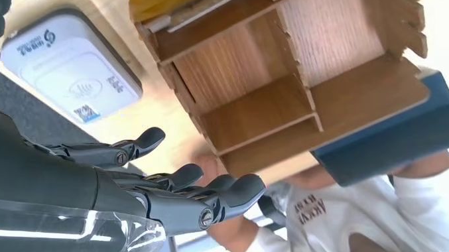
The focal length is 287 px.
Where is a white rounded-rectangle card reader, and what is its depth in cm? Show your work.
Pixel: (71, 73)
Edge pixels: (31, 24), (108, 115)
Span in pixels = sqrt((108 - 31)**2 + (115 - 24)**2) = 119 px
Actual span ~ 12.8 cm
Distance from the camera = focal length * actual span / span in pixels = 287 * 12.8 / 119 = 30.9 cm
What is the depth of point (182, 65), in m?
0.29
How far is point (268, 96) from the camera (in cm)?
29.4
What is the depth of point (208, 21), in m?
0.24
